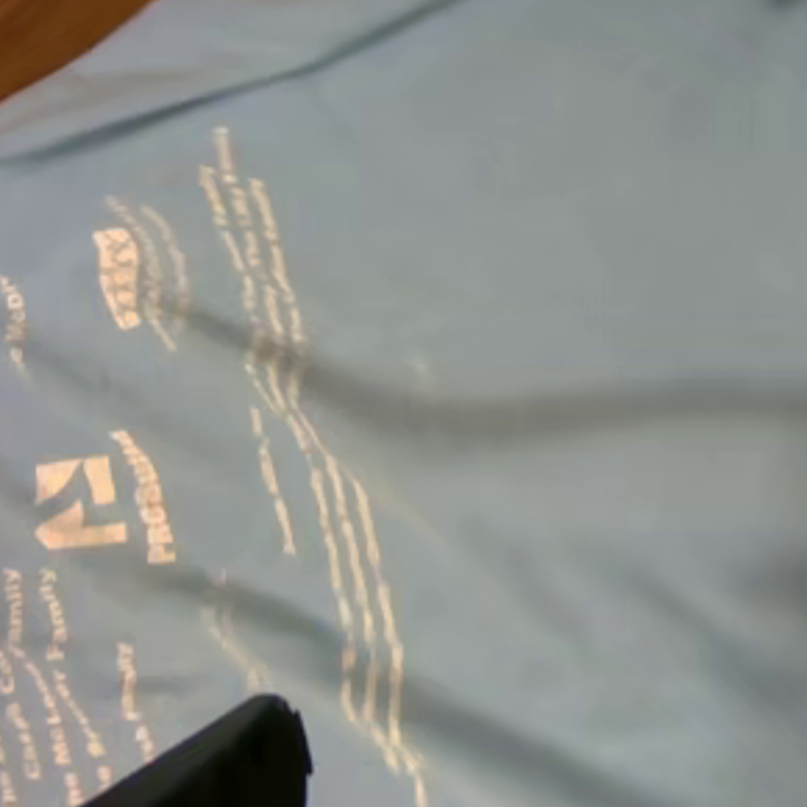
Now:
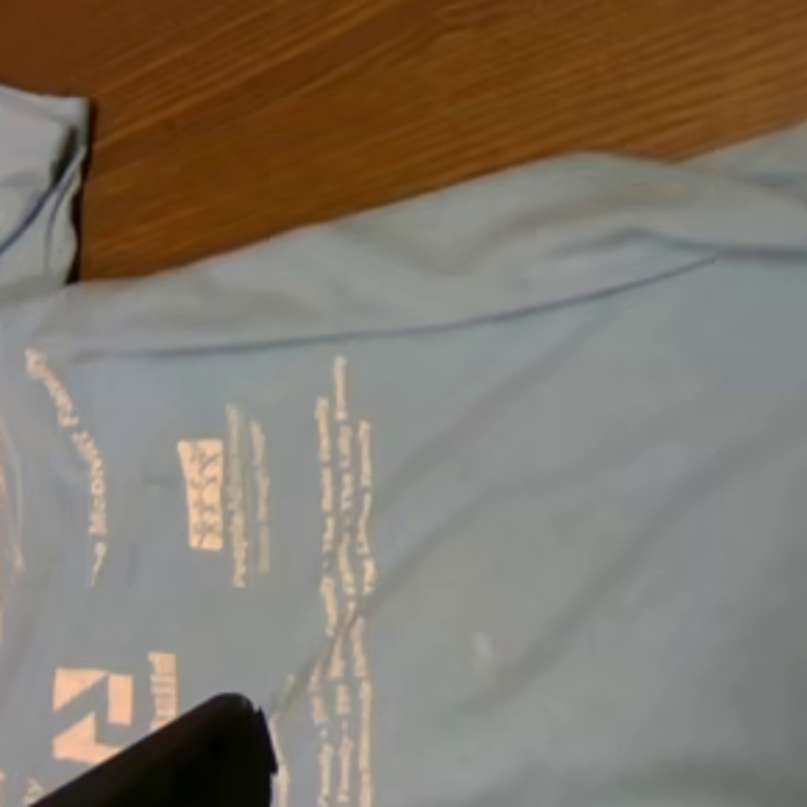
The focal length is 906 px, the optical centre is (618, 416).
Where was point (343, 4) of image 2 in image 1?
out of view
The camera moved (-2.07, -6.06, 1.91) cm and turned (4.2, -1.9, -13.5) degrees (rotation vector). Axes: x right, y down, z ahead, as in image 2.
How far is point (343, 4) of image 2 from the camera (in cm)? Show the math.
Match in image 1: out of view, so can't triangulate
Depth ≈ 32.0 cm
